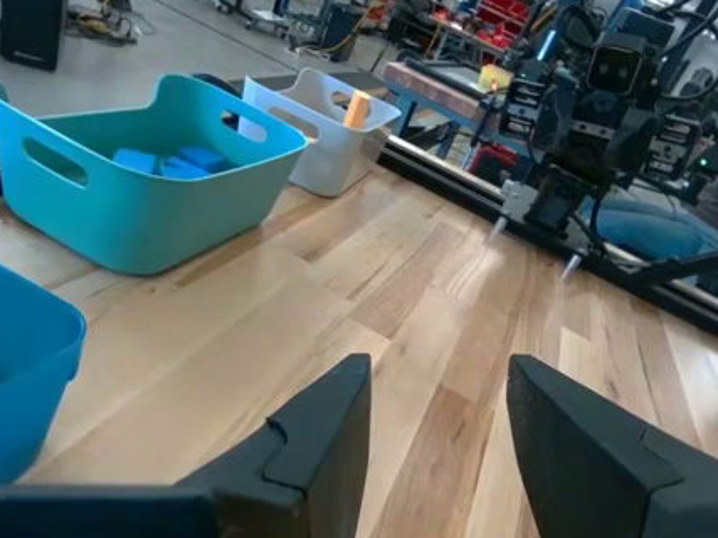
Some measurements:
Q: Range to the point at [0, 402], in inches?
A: 7.1 inches
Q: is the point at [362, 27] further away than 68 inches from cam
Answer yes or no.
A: yes
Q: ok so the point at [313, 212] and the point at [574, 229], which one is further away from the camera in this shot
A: the point at [574, 229]
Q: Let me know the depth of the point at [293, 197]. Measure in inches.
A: 21.8 inches
